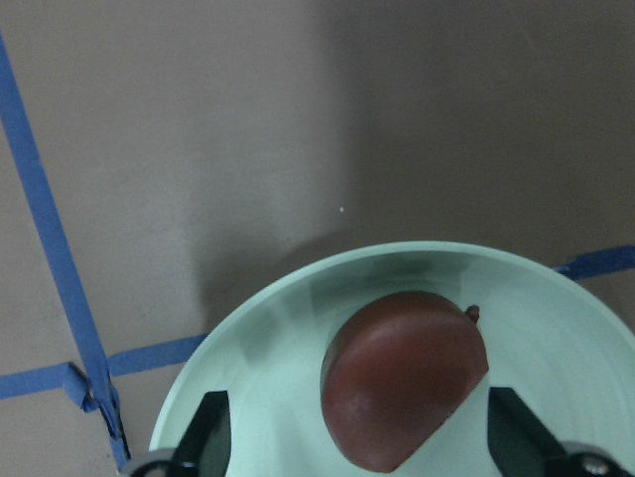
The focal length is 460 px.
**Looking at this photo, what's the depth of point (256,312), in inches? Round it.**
Around 6 inches.

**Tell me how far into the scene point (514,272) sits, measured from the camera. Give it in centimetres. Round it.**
Around 16 centimetres.

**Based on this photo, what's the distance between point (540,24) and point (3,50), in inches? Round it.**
Around 8 inches.

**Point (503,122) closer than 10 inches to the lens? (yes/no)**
Yes.

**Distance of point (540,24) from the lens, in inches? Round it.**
Around 7 inches.

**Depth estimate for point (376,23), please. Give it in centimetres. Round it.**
Around 17 centimetres.

